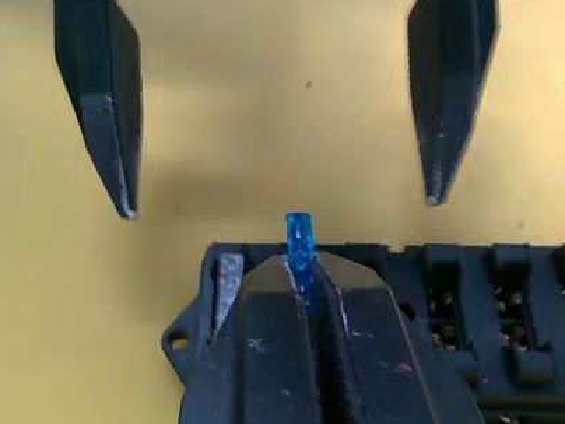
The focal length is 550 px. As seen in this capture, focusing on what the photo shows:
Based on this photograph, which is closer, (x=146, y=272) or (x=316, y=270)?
(x=316, y=270)

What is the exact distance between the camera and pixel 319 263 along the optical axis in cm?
10.2

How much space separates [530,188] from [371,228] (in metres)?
0.048

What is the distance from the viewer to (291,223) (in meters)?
0.113

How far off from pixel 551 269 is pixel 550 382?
2.7 cm

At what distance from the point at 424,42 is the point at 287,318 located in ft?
0.291

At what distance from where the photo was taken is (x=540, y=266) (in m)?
0.128

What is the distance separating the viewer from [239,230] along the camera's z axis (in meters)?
0.156

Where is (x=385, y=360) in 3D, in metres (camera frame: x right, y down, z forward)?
(0.012, 0.018, 0.066)

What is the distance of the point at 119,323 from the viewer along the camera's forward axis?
14.1cm

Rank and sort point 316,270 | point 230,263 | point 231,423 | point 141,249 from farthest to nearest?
point 141,249 > point 230,263 > point 316,270 > point 231,423

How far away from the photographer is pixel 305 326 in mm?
71

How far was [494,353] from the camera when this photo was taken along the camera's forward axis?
11.7 cm

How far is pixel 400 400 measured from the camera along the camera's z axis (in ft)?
0.203

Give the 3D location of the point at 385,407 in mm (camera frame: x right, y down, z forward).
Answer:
(11, 22, 61)

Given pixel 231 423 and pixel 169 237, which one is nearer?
pixel 231 423

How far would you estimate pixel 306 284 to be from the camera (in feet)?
0.313

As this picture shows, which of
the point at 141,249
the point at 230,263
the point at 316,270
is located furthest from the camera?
the point at 141,249

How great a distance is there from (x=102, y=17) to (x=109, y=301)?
7.1cm

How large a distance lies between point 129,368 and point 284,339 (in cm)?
8.0

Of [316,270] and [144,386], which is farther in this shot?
[144,386]

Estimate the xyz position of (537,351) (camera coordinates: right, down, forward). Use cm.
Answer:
(5.2, 2.9, 11.5)

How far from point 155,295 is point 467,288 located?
3.04 inches
